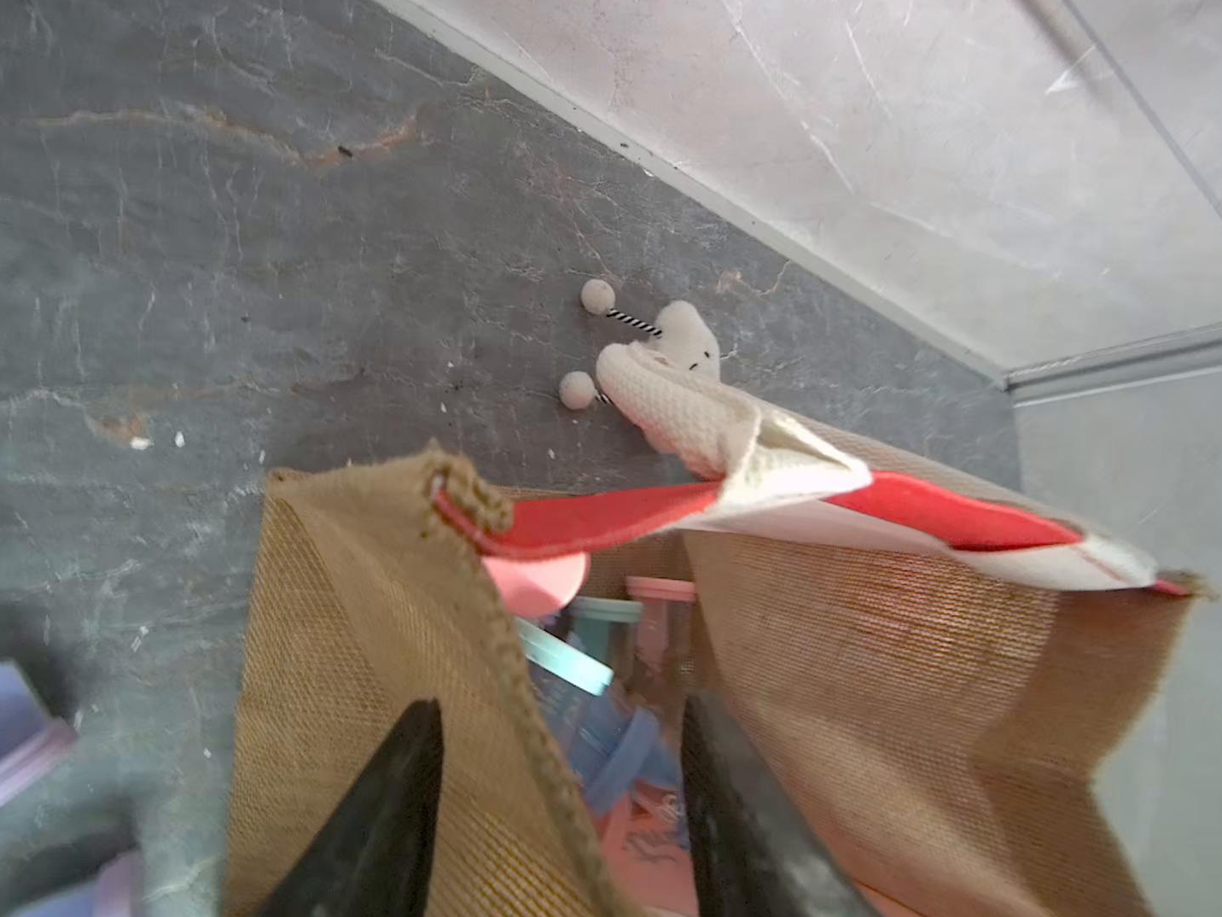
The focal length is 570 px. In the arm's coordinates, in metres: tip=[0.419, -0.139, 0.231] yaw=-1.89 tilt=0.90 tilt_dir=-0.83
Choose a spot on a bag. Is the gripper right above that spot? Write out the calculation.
Bag: pixel (933, 685)
Going straight down, the gripper lands at: (326, 643)
Error right in the image ≈ 0.156 m
Error up in the image ≈ -0.006 m
Image right, in the arm's axes = (cos(yaw), sin(yaw)) = (cos(-1.89), sin(-1.89)) = (-0.314, -0.949)
Image up, in the arm's axes = (-sin(yaw), cos(yaw)) = (0.949, -0.314)
Move = error right × image right + error up × image up = 0.156 × (-0.314, -0.949) + (-0.006) × (0.949, -0.314) = (-0.055, -0.146) m
Goal = tip + move = (0.419, -0.139) + (-0.055, -0.146) = (0.364, -0.285) m
Distance to move = √((-0.055)² + (-0.146)²) = 0.156 m
Lined up (within 0.02 m)? 0.156 ≥ 0.02, so no
